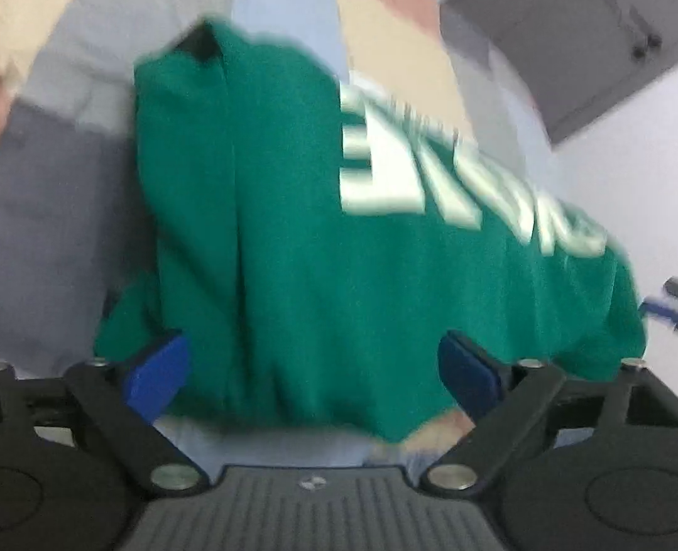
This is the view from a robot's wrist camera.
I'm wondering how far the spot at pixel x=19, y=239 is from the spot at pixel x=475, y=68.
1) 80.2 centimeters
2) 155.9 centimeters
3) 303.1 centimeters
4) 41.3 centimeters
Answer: 1)
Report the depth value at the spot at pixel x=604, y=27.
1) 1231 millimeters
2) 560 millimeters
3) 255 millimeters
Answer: 1)
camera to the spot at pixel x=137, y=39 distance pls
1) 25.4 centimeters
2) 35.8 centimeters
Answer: 2)
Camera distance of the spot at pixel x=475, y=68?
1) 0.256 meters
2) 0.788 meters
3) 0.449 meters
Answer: 2)
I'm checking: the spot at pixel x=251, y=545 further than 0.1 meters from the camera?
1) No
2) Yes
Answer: 1)
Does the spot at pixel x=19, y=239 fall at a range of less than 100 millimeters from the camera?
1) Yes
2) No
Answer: 2)
